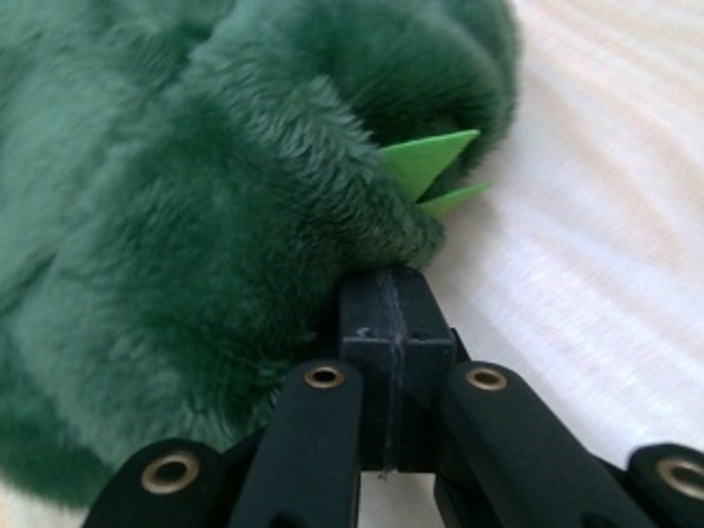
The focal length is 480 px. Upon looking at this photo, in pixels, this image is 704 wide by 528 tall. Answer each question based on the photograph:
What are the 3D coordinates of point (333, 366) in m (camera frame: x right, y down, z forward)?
(-0.003, 0.015, 0.072)

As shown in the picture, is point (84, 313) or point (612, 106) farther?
point (612, 106)

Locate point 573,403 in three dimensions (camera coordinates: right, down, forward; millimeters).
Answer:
(48, 30, 105)

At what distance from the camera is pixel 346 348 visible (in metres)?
0.074

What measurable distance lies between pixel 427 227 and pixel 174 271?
48mm

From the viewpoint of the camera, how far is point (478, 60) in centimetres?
9.0

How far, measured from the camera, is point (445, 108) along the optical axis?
0.092 m

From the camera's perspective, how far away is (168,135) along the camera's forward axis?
0.080 meters

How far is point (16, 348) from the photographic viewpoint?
0.077 m

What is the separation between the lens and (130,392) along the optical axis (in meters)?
0.076

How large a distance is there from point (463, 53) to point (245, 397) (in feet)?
0.237

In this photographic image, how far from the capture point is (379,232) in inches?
3.45

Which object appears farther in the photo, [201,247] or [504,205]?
[504,205]

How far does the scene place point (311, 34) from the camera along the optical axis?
77 mm

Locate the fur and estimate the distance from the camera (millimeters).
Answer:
(196, 221), 75 millimeters

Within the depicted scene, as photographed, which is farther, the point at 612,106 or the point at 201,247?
the point at 612,106

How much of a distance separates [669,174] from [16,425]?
15.2 centimetres
